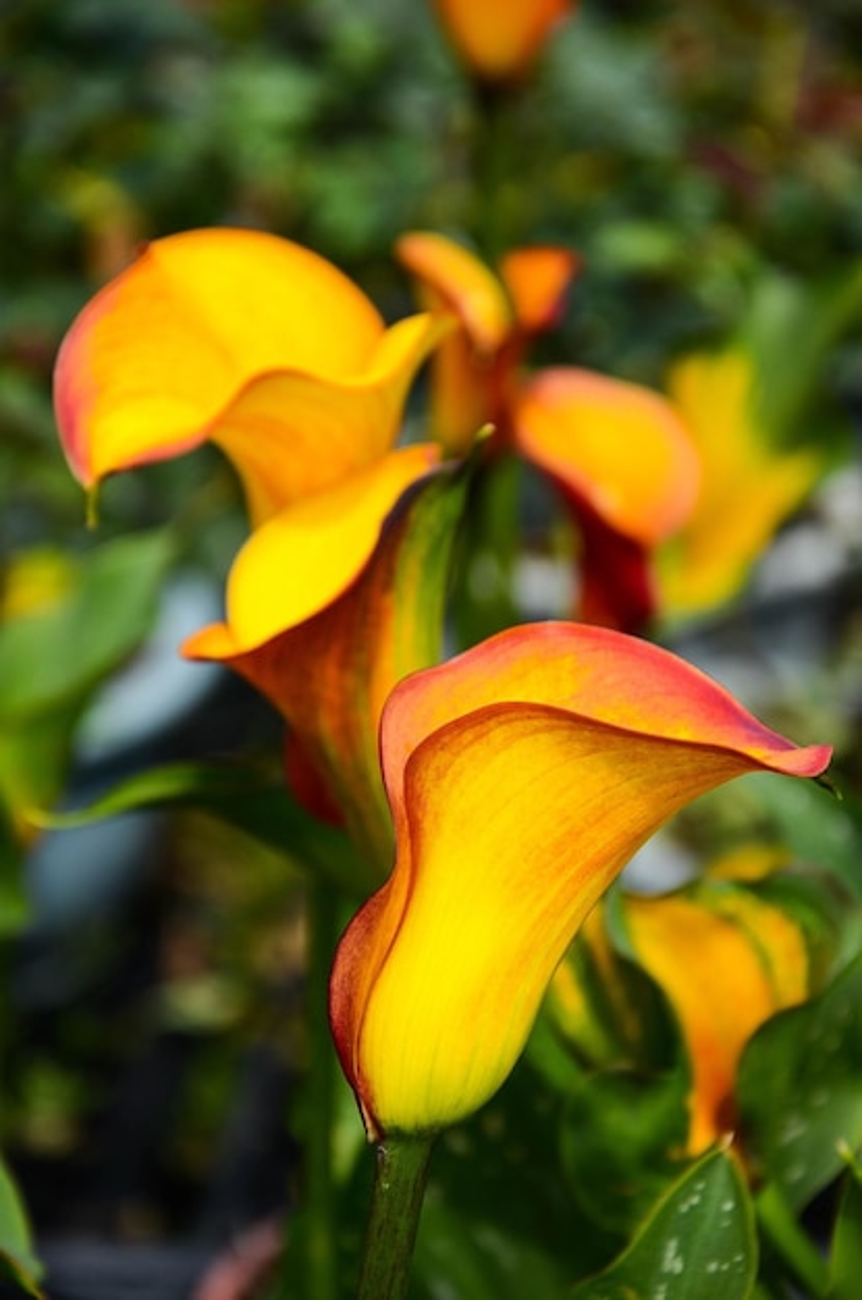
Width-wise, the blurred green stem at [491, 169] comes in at 0.9 centimeters.
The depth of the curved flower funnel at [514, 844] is 37.9 centimeters.
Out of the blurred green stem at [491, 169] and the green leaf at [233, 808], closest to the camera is the green leaf.
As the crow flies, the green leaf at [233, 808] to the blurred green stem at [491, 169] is 23.7 centimeters.
